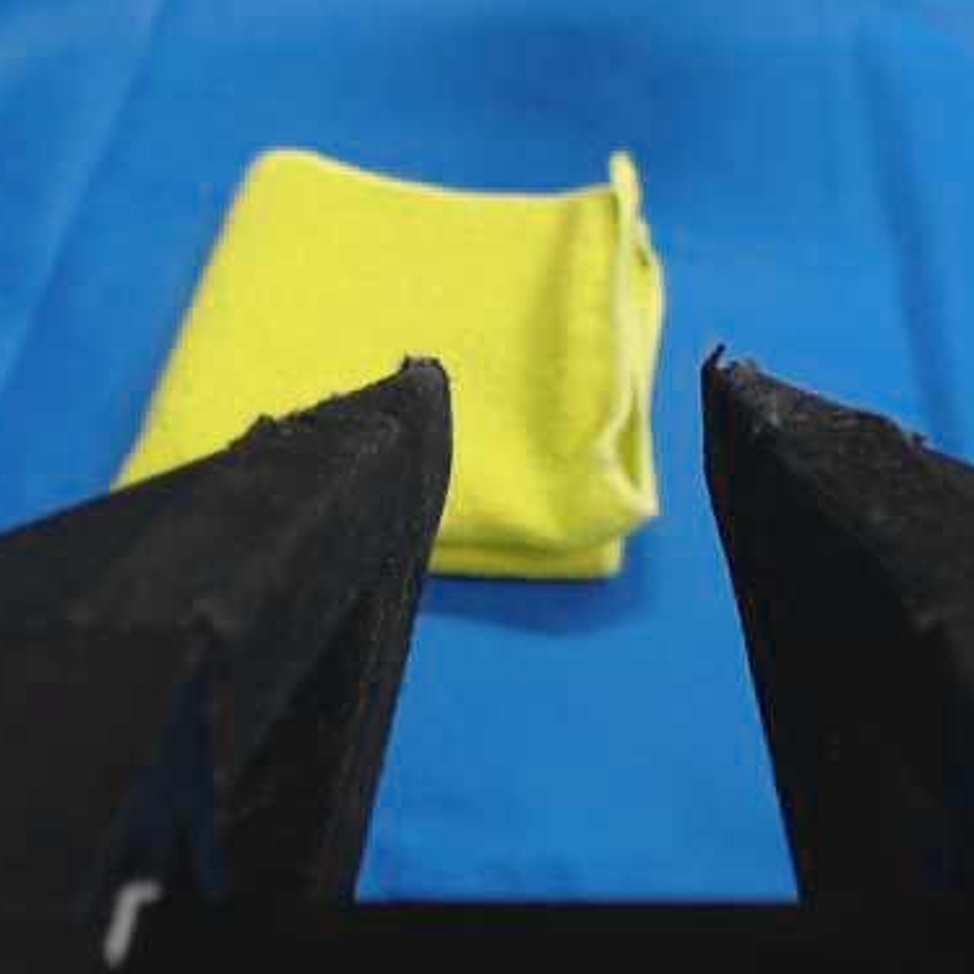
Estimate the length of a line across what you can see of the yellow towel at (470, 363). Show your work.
Actual span ~ 14.3 cm
Edges: (173, 355), (652, 368)
Apparent span = sqrt((652 - 173)**2 + (368 - 355)**2) = 479 px
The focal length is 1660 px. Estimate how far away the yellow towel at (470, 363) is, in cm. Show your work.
Distance from the camera = focal length * actual span / apparent span = 1660 * 14.3 / 479 = 49.6 cm
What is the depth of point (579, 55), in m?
0.632
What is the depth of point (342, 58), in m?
0.630
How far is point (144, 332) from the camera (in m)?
0.524
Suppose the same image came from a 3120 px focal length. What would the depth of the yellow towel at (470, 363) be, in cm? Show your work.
Distance from the camera = focal length * actual span / apparent span = 3120 * 14.3 / 479 = 93.1 cm
